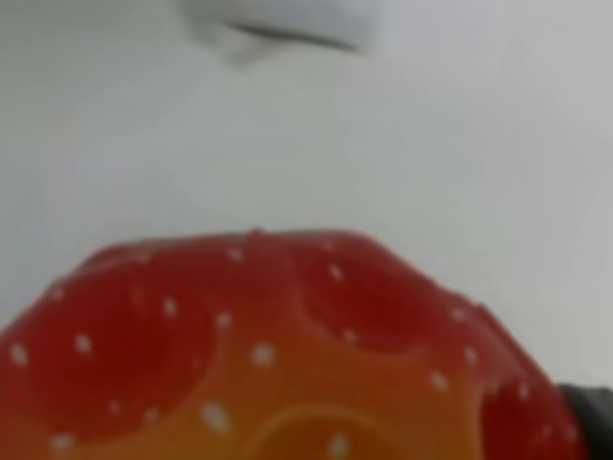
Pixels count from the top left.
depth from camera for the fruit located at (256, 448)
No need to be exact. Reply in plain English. Measured from the camera, the fruit located at (256, 448) is 8 cm away.
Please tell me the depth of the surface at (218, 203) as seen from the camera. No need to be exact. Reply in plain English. The camera is separated from the surface at (218, 203) by 29 cm.
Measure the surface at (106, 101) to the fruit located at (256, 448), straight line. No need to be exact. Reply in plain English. The vector from the surface at (106, 101) to the fruit located at (256, 448) has a length of 21 cm.
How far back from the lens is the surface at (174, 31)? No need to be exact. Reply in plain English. In this image, the depth of the surface at (174, 31) is roughly 28 cm.
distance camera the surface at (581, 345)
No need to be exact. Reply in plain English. The z-distance from the camera to the surface at (581, 345) is 29 cm.
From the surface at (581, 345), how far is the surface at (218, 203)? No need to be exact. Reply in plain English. distance from the surface at (581, 345) to the surface at (218, 203) is roughly 10 cm
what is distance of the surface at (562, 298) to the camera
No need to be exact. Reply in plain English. The range from the camera to the surface at (562, 298) is 29 cm.
